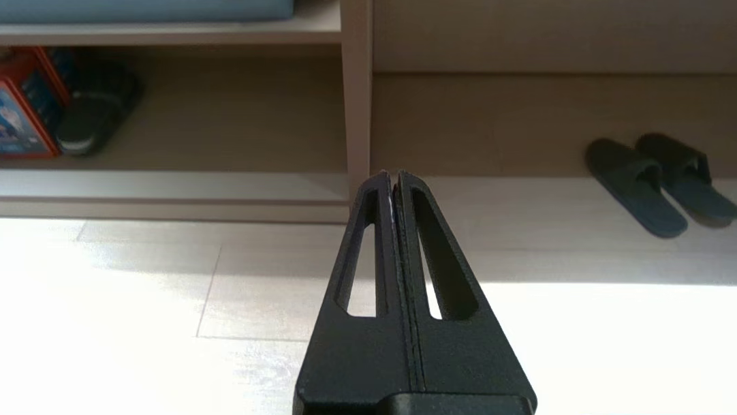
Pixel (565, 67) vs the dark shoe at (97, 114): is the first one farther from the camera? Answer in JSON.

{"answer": true}

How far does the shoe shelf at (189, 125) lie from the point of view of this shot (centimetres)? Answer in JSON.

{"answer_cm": 100.5}

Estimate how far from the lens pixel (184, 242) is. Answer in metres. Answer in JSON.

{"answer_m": 0.896}

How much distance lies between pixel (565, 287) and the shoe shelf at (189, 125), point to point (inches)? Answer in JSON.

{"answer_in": 33.9}

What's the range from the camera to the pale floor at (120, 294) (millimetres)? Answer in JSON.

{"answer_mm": 827}

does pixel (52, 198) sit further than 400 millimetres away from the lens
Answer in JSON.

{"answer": true}

